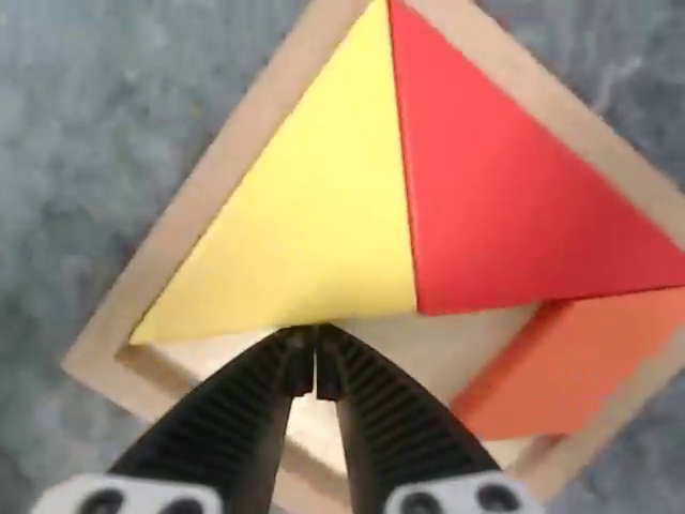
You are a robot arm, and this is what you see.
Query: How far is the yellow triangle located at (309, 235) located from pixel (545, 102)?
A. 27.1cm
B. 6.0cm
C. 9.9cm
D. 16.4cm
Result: B
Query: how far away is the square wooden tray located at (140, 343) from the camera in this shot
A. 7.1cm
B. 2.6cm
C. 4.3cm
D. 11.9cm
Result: D
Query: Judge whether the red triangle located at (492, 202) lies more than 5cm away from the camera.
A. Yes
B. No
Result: A
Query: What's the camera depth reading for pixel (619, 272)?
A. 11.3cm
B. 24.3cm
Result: A
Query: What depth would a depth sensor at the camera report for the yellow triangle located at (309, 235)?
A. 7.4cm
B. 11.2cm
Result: B
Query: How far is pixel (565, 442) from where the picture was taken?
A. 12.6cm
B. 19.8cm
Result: A
